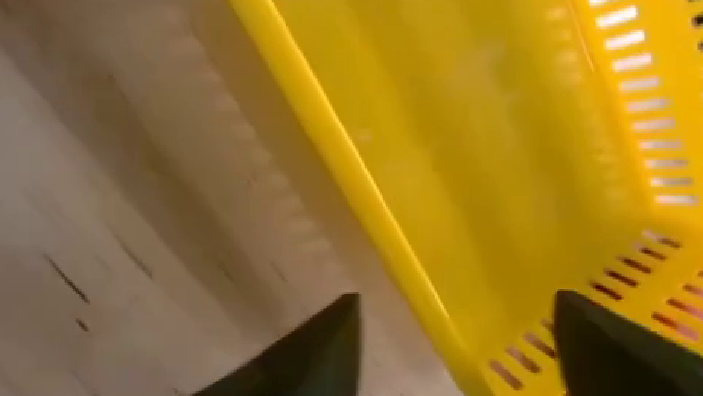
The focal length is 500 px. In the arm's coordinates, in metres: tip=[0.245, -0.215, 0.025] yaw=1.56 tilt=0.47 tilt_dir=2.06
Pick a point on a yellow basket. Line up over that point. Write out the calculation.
Yellow basket: at (562, 104)
Spot straight below the gripper: (400, 275)
Gap right in the picture ~ 0.054 m
Gap up in the picture ~ 0.051 m
Picture right, in the arm's axes = (cos(yaw), sin(yaw)) = (cos(1.56), sin(1.56)) = (0.011, 1.000)
Picture up, in the arm's axes = (-sin(yaw), cos(yaw)) = (-1.000, 0.011)
Move = gap right * picture right + gap up * picture up = 0.054 * (0.011, 1.000) + 0.051 * (-1.000, 0.011) = (-0.050, 0.055) m
Target = tip + move = (0.245, -0.215) + (-0.050, 0.055) = (0.195, -0.160) m
Length of the move = sqrt((-0.050)**2 + 0.055**2) = 0.074 m
Lined up already (within 0.02 m)? 0.074 >= 0.02, so no
